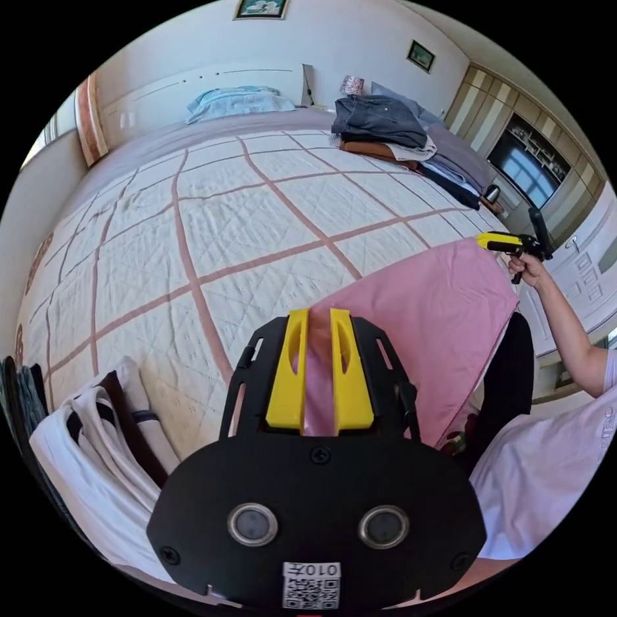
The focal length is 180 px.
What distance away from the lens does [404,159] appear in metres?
0.480

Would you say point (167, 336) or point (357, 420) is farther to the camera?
point (167, 336)

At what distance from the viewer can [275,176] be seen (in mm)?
354

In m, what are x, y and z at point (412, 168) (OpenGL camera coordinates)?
(0.400, 0.551, -0.524)

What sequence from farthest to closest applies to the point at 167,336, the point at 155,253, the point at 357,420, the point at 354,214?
the point at 354,214 → the point at 155,253 → the point at 167,336 → the point at 357,420

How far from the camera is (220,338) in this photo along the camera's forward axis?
0.184 metres

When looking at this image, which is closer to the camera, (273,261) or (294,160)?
(273,261)

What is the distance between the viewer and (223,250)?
240mm

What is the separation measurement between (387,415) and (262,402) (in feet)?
0.163

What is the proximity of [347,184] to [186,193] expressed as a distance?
1.197ft

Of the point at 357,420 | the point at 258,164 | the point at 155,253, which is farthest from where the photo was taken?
the point at 258,164

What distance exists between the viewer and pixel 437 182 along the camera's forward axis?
53.2cm

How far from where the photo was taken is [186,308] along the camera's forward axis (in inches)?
7.68

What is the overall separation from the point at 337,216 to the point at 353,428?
32.6cm

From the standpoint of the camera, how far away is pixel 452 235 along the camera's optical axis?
1.180ft

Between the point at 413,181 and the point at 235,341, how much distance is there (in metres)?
0.717

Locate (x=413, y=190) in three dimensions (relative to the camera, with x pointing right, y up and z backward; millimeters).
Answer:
(317, 363, -440)

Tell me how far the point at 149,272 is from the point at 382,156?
2.524 feet

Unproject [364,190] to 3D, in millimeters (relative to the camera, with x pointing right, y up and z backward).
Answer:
(132, 284, -375)

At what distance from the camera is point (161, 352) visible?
0.168 meters

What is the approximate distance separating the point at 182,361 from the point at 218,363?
0.043 meters

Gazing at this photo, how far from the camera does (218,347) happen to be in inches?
7.08

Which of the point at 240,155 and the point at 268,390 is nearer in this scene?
the point at 268,390
